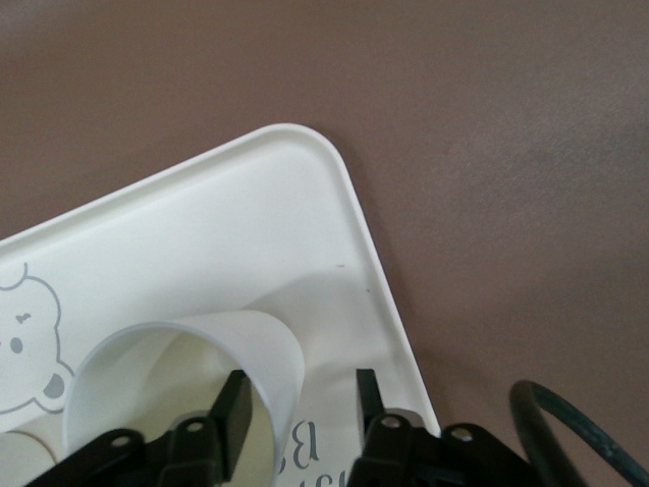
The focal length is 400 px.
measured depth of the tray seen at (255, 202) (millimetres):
208
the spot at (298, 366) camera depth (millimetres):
190
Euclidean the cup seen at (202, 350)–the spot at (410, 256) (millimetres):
117
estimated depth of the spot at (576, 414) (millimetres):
179
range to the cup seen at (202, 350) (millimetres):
203
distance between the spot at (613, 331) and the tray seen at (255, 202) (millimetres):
185
